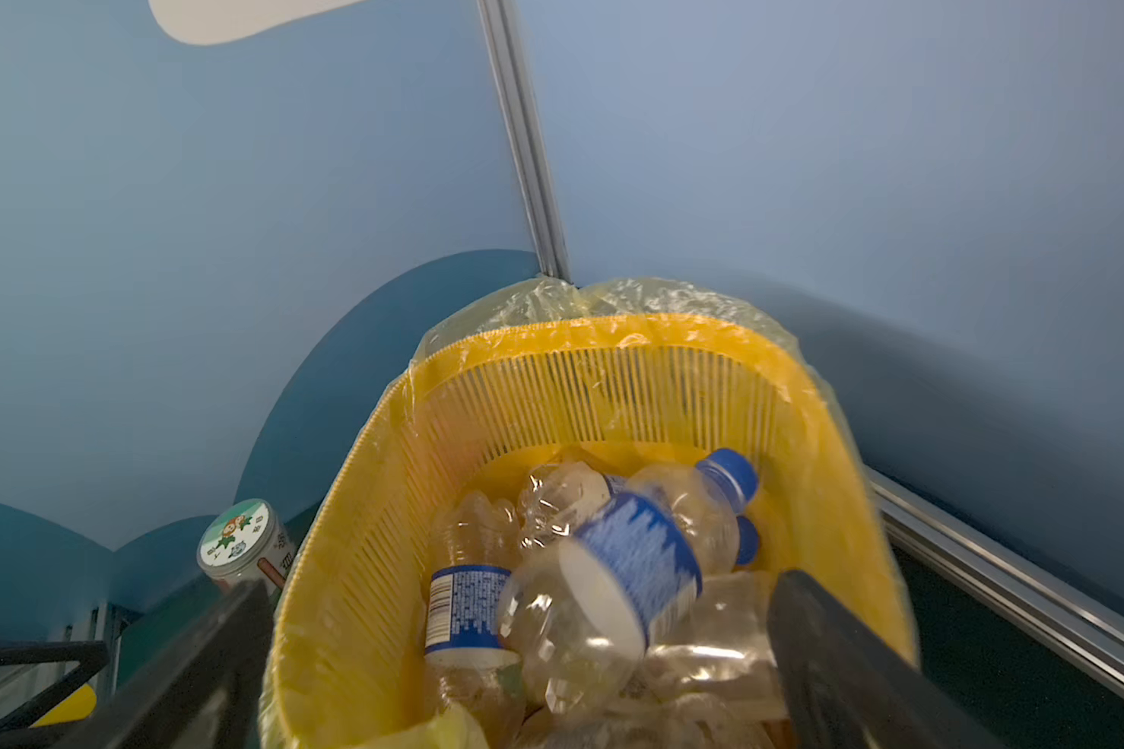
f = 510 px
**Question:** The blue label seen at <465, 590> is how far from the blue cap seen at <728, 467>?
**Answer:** ~0.171 m

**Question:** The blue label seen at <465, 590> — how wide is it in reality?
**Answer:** ~0.041 m

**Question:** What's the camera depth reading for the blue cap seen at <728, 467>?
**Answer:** ~0.301 m

